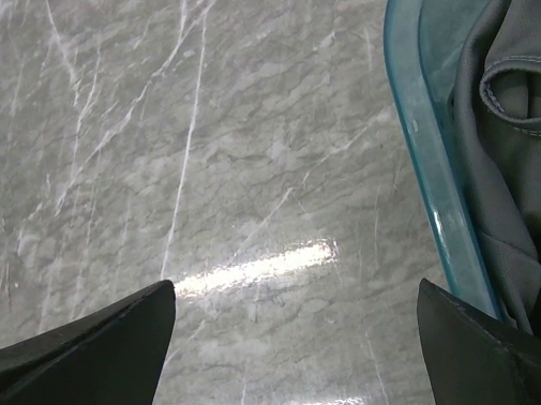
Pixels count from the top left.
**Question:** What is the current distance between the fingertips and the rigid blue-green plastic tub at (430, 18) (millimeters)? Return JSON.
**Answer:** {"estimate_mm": 133}

